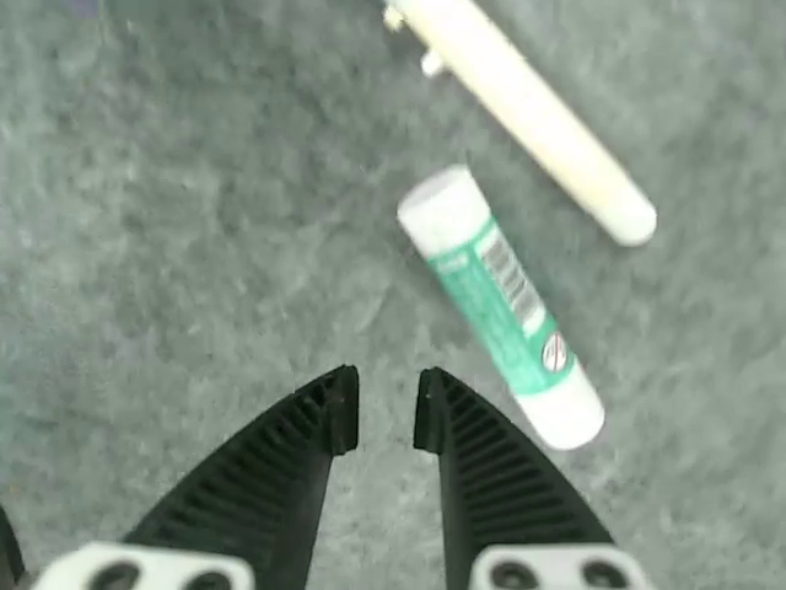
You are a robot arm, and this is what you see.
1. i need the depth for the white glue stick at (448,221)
5.1 inches
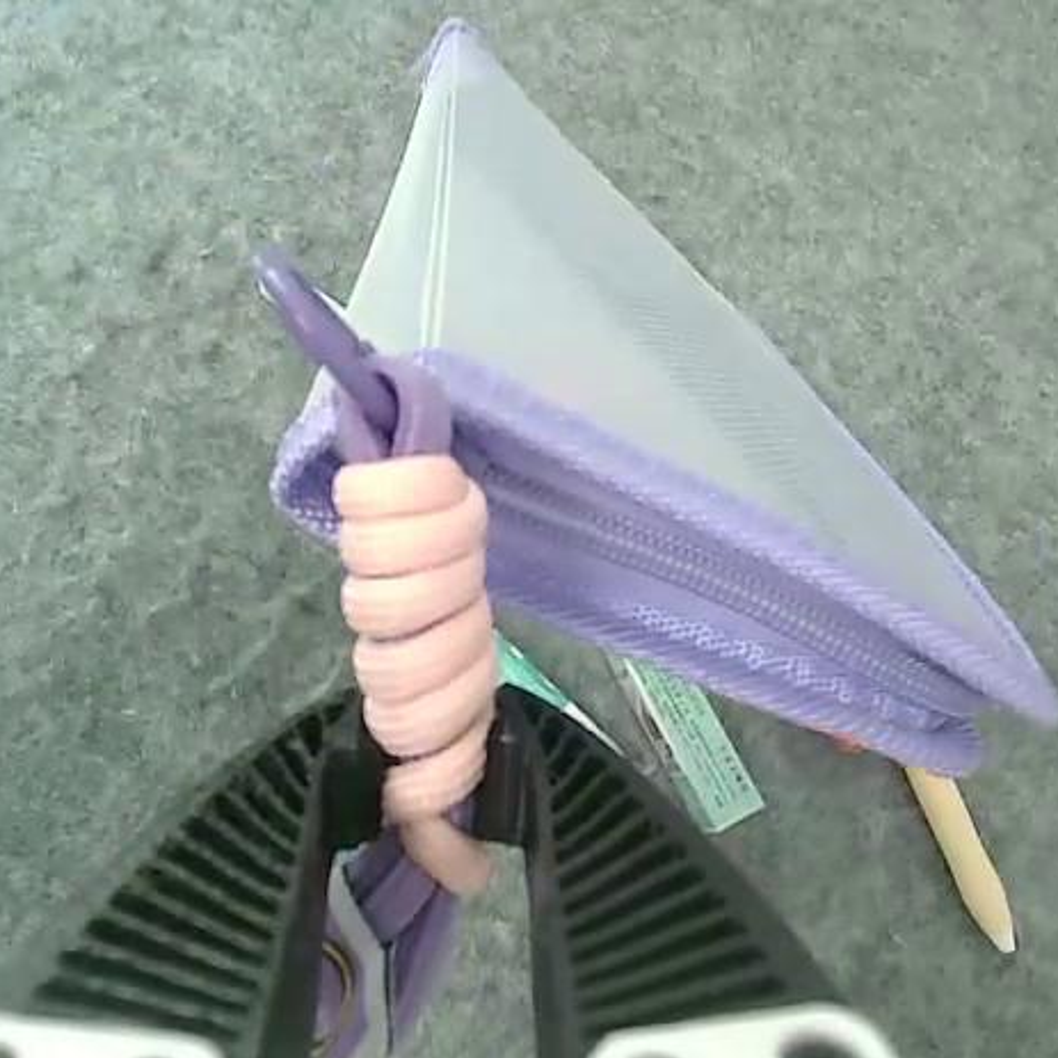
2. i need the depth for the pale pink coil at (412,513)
4.2 inches
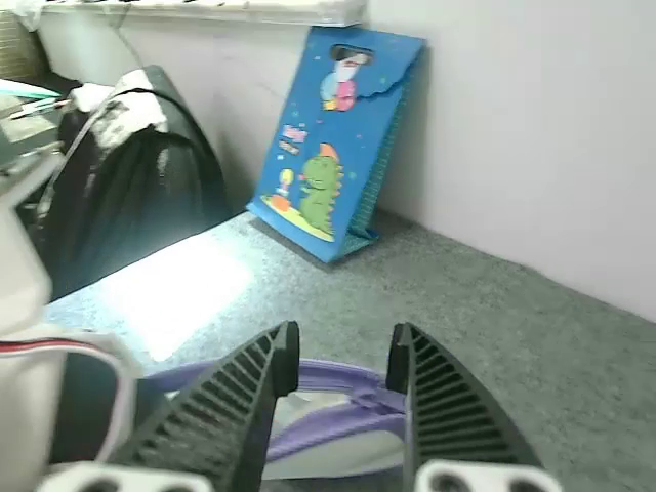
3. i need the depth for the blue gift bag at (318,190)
22.9 inches
